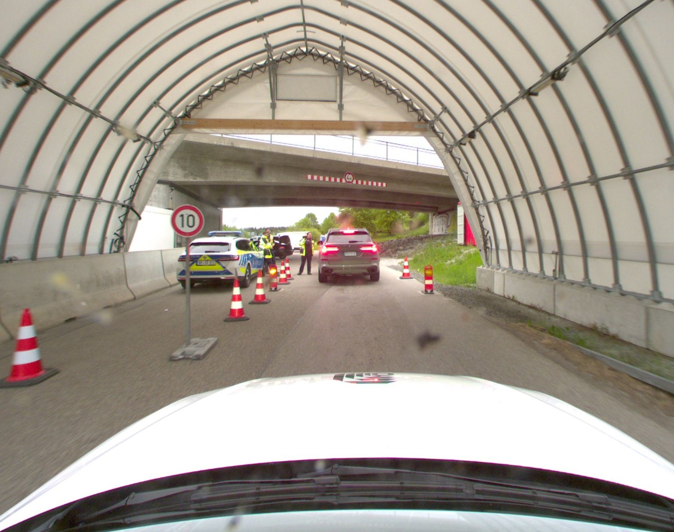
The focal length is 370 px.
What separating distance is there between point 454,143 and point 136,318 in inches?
333

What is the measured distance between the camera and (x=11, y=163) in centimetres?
647

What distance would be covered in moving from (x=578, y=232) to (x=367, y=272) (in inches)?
240

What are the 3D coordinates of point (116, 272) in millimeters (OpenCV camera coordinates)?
(-5113, 125, 9108)

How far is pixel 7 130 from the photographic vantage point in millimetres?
6139

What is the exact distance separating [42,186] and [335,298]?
626 centimetres

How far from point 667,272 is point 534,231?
310 cm

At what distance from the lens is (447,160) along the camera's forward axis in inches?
419

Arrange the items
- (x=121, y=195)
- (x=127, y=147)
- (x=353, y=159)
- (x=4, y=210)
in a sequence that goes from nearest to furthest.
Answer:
(x=4, y=210) → (x=127, y=147) → (x=121, y=195) → (x=353, y=159)

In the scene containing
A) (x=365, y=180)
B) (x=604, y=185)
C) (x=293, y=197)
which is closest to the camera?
(x=604, y=185)

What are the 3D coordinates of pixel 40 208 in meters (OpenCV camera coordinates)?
(-5.70, -1.12, 7.49)

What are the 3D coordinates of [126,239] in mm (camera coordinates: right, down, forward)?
(-5787, -773, 10667)

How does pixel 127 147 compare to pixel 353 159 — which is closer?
pixel 127 147

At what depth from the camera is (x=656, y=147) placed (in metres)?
4.42

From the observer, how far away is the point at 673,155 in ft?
13.5

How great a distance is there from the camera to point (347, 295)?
31.1 ft

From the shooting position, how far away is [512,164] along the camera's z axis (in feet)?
25.7

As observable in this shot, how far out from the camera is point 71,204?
8237 millimetres

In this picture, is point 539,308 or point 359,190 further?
point 359,190

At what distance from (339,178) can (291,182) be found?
10.7 feet

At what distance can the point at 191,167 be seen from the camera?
19469mm

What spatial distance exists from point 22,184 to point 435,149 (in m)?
9.46

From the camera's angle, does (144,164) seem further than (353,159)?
No
